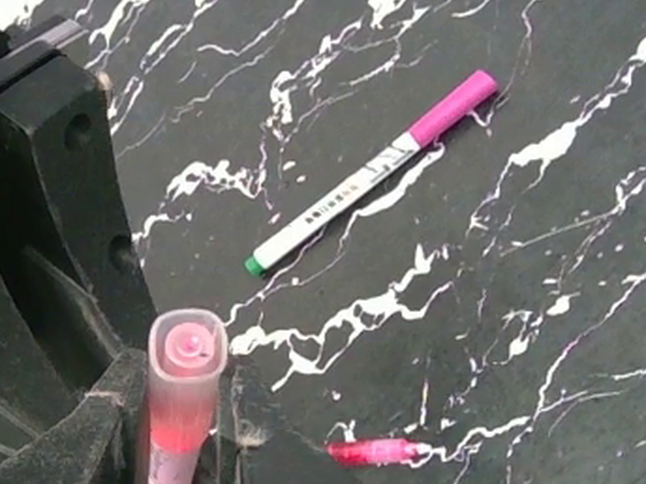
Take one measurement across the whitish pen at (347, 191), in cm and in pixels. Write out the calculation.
Real size ≈ 14.1 cm
Edge pixels: (250, 270), (492, 77)
Size in the image = √((492 - 250)² + (270 - 77)²) = 310 px
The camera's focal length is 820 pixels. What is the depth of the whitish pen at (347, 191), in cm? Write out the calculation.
Depth = focal length × real size / size in the image = 820 × 14.1 / 310 = 37.3 cm
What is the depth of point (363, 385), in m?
0.35
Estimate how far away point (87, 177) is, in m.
0.17
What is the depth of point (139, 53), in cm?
51.2
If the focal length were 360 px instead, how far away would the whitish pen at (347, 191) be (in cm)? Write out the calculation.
Depth = focal length × real size / size in the image = 360 × 14.1 / 310 = 16.4 cm
